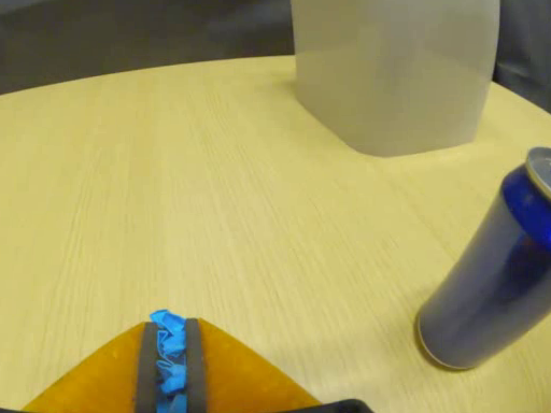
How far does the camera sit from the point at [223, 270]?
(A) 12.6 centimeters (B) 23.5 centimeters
(B)
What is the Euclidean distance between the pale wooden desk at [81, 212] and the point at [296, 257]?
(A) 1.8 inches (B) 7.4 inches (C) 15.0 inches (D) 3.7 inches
(B)
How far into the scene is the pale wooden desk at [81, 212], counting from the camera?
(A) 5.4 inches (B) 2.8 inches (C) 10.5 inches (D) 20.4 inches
(C)
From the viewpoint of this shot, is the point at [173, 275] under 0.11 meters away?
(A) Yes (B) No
(B)
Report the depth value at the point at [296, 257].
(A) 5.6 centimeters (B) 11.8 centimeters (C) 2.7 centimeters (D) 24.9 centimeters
(D)
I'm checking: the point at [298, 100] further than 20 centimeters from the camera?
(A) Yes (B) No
(A)
